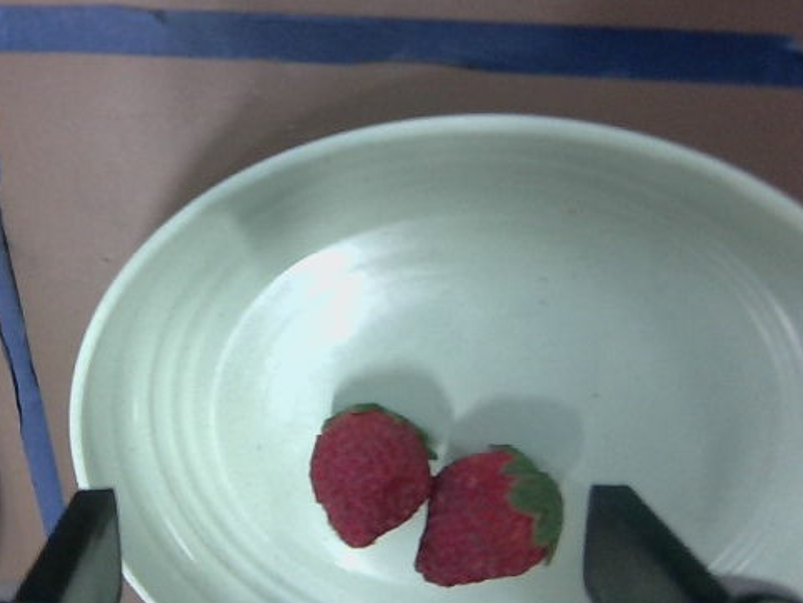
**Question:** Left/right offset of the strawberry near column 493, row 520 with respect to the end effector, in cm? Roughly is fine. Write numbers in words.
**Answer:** right by three centimetres

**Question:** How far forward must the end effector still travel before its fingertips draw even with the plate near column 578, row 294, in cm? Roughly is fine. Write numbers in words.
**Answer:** two centimetres

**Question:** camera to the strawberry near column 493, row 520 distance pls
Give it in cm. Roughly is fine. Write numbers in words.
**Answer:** eighteen centimetres

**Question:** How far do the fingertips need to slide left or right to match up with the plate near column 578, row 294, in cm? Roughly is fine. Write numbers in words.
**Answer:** right by five centimetres

